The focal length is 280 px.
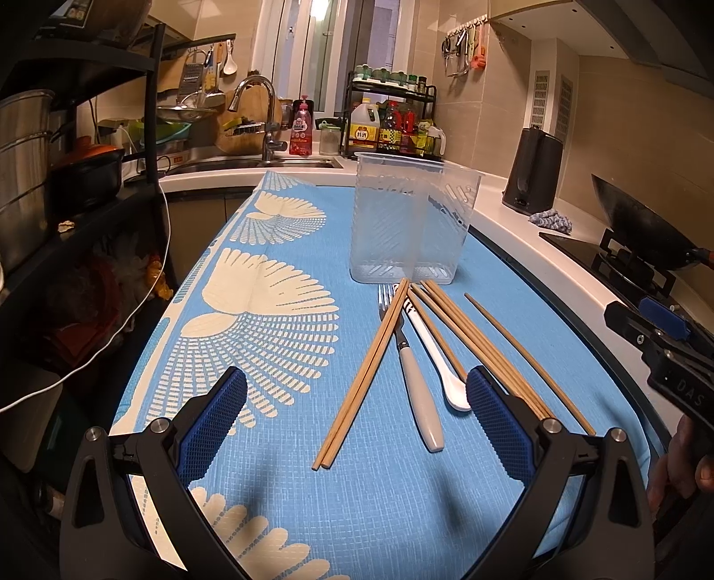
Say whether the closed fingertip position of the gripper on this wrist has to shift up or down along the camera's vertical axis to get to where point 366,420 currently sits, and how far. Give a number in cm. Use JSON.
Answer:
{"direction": "down", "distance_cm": 5.9}

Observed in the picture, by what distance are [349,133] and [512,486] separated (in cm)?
118.4

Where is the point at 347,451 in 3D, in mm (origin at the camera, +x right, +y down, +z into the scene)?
(-7, 107, 161)

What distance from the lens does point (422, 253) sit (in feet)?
1.093

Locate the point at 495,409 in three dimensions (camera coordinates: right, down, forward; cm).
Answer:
(5.0, 4.3, 8.3)

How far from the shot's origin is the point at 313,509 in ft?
0.400

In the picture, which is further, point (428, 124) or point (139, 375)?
point (428, 124)

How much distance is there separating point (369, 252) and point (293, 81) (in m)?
1.254

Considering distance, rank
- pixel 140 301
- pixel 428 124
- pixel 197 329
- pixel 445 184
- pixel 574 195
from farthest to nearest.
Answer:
pixel 428 124 → pixel 574 195 → pixel 140 301 → pixel 445 184 → pixel 197 329

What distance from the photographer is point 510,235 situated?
0.437 m

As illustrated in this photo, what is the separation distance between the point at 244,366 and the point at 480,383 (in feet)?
0.592

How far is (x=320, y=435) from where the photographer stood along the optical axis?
16.9 centimetres

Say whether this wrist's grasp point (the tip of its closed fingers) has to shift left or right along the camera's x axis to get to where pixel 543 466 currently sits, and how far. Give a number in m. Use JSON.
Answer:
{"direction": "right", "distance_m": 0.048}

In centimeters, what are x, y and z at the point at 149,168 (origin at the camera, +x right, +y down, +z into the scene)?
(-57.7, -33.8, 54.3)

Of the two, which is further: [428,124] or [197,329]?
[428,124]

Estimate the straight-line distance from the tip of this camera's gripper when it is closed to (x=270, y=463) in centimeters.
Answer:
9.5

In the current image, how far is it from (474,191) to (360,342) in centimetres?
22.1

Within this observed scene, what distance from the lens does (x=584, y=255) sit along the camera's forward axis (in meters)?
0.407

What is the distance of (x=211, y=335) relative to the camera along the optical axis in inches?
8.73

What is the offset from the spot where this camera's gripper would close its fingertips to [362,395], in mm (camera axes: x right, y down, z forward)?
(4, 44, 67)

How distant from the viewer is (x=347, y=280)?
34.3cm

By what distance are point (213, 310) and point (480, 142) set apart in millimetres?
992

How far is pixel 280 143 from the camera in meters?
0.996

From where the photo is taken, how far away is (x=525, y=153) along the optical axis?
1.782ft

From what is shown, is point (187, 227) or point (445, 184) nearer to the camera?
point (445, 184)

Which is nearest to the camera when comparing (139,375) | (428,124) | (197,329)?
(139,375)

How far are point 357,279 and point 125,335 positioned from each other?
0.687m
